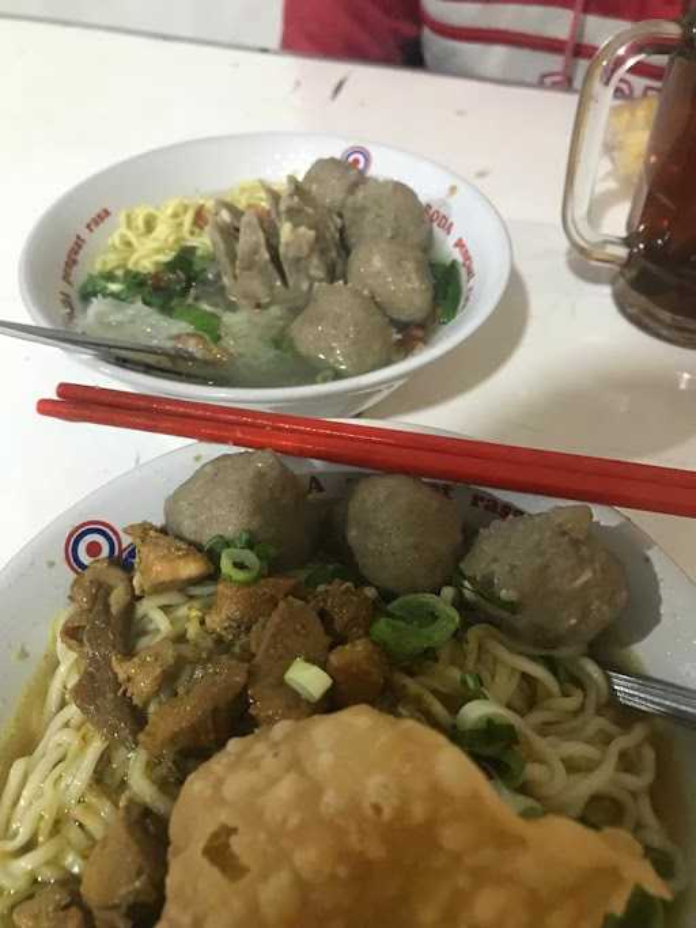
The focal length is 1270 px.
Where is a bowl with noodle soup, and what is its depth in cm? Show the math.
Location: (272, 268)
Endpoints: (23, 264), (509, 272)
Apparent span = sqrt((509 - 23)^2 + (272 - 264)^2) = 486 px
Real span: about 16.9 cm
Distance = focal length * real span / apparent span = 1270 * 16.9 / 486 = 44.2 cm
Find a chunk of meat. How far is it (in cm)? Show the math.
Location: (102, 648)
Endpoints: (101, 563), (109, 739)
Apparent span = sqrt((109 - 101)^2 + (739 - 563)^2) = 176 px
Real span: about 4.7 cm
Distance = focal length * real span / apparent span = 1270 * 4.7 / 176 = 33.9 cm
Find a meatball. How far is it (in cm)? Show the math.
Location: (548, 576)
Endpoints: (473, 545), (623, 608)
Apparent span = sqrt((623 - 473)^2 + (608 - 545)^2) = 163 px
Real span: about 4.2 cm
Distance = focal length * real span / apparent span = 1270 * 4.2 / 163 = 32.7 cm
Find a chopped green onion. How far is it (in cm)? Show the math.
Location: (415, 625)
Endpoints: (373, 640), (457, 612)
Apparent span = sqrt((457 - 373)^2 + (640 - 612)^2) = 89 px
Real span: about 2.3 cm
Distance = focal length * real span / apparent span = 1270 * 2.3 / 89 = 32.8 cm
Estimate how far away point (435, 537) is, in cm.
33.9
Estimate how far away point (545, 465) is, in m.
0.340
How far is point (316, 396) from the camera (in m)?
0.376
